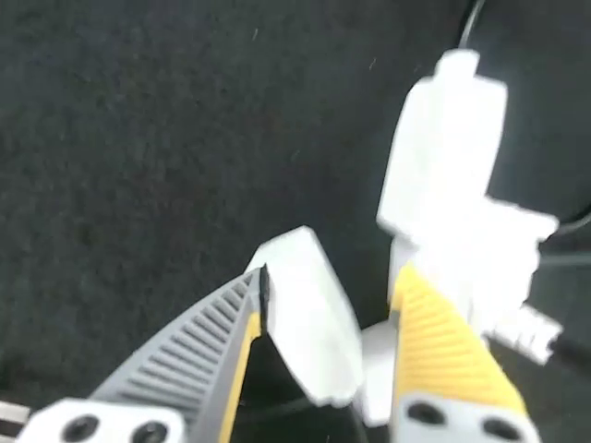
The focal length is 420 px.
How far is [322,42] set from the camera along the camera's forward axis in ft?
0.445

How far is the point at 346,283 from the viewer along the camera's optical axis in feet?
0.514

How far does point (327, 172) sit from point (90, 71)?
79 millimetres

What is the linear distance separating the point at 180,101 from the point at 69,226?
50 millimetres

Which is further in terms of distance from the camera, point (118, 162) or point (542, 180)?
point (542, 180)

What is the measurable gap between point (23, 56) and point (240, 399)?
0.430 ft

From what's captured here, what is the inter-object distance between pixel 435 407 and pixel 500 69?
129 mm

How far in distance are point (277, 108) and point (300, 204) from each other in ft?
0.109

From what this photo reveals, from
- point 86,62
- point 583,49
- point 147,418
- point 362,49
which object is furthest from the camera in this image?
point 583,49

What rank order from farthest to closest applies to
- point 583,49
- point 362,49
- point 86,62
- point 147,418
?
point 583,49 > point 362,49 > point 86,62 > point 147,418

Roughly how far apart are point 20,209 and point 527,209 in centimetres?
18.2

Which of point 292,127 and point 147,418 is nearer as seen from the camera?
point 147,418

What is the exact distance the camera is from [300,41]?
5.26 inches

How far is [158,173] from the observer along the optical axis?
13.1cm

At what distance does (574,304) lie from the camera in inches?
7.50

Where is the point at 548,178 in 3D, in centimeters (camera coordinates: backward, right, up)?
(-17.1, 10.6, 1.5)

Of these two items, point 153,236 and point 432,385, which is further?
point 153,236

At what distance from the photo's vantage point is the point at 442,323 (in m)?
0.103

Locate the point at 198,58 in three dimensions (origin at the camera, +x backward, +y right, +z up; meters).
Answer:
(-0.127, -0.026, 0.048)

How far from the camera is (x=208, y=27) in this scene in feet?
0.413

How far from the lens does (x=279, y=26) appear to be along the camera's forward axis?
13.1 cm

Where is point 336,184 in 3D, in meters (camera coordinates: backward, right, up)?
(-0.147, 0.018, 0.011)

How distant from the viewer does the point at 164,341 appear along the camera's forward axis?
0.096 metres
